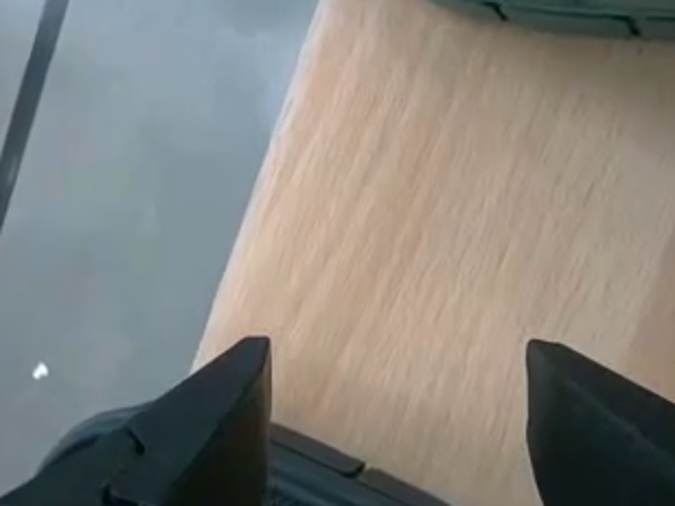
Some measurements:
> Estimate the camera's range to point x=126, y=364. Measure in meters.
Close to 1.123 m.
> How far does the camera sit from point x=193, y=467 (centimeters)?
I'd estimate 6.8 cm.
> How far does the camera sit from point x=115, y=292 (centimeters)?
I'd say 114.5 cm.
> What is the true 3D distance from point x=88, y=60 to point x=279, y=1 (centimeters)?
Just about 37.2 cm.
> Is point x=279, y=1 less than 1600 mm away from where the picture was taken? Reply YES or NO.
YES.
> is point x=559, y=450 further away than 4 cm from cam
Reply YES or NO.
YES.
